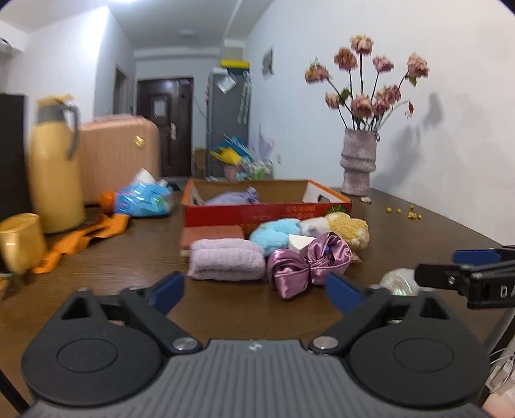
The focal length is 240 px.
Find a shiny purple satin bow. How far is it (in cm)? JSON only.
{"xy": [307, 265], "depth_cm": 29.5}
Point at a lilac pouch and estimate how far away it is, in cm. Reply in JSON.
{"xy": [237, 196], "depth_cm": 57.5}
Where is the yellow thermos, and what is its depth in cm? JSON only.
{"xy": [55, 167], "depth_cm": 37.0}
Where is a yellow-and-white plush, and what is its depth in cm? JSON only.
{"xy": [346, 230], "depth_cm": 37.2}
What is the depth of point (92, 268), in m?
0.302
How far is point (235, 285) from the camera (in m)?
0.303
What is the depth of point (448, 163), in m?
0.596
